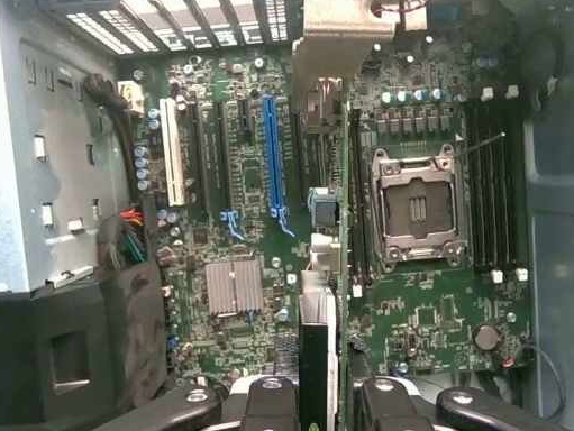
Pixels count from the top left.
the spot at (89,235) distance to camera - 0.30 m.
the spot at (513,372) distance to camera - 0.38 m.
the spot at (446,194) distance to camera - 0.36 m.
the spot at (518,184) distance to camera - 0.36 m.
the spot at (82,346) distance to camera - 0.25 m.
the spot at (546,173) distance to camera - 0.33 m.
